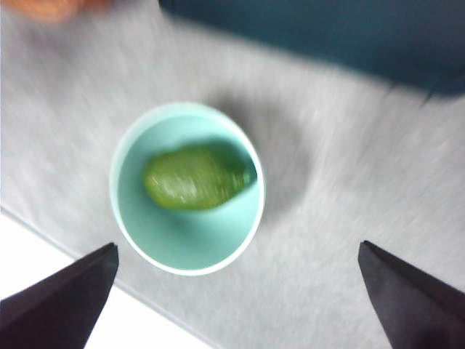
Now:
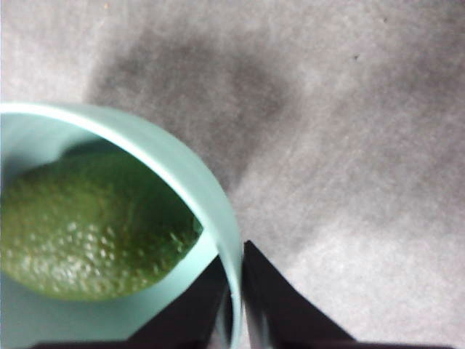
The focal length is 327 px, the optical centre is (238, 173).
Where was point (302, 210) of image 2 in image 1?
[302, 181]
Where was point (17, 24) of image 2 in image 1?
[160, 99]
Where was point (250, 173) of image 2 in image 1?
[274, 163]
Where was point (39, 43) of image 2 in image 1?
[170, 108]
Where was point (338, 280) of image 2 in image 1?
[325, 222]
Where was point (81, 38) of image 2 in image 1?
[193, 104]
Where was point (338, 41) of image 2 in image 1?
[312, 97]
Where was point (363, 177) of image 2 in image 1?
[331, 159]
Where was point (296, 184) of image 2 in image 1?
[298, 166]
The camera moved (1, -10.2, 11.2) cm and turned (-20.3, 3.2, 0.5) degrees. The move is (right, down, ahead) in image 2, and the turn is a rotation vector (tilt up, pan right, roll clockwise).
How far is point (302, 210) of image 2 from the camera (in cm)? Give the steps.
In image 1: (302, 181)
Lens distortion: small
Without the rotation = (302, 181) rotated by (20.3, -3.2, -0.5) degrees = (286, 61)
Parallax in y = 61 - 210 = -149 px
Pixels from centre = 61 - 173 = -112 px
Depth = (focal length · move down - pixels from centre · move ahead) / parallax = (327 · (-10.2) - (-112) · 11.2) / (-149) = (-3335.4 - (-1254.4)) / (-149) = -2081 / (-149) = 14.0 cm
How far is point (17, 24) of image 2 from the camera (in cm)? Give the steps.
In image 1: (160, 99)
Lens distortion: small
Without the rotation = (160, 99) rotated by (20.3, -3.2, -0.5) degrees = (124, -41)
Parallax in x = 124 - 17 = 107 px
Pixels from centre = 124 - 238 = -114 px
Depth = (focal length · move right - pixels from centre · move ahead) / parallax = (327 · 1 - (-114) · 11.2) / 107 = (327 - (-1276.8)) / 107 = 1603.8 / 107 = 15.0 cm
